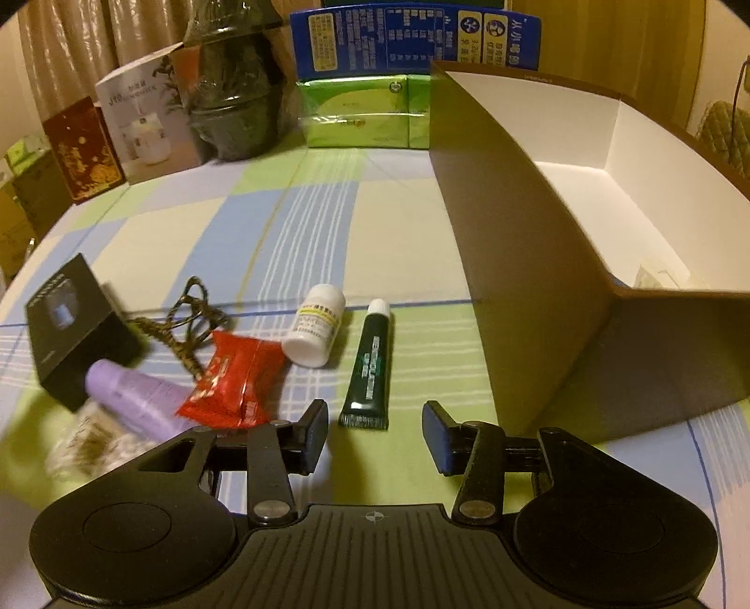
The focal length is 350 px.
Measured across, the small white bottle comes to 2.5 centimetres.
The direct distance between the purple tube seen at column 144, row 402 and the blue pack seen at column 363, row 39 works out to 39.7 centimetres.
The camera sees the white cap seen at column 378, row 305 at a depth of 21.1 centimetres.
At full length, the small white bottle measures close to 5.2 centimetres.
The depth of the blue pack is 29.0 centimetres.
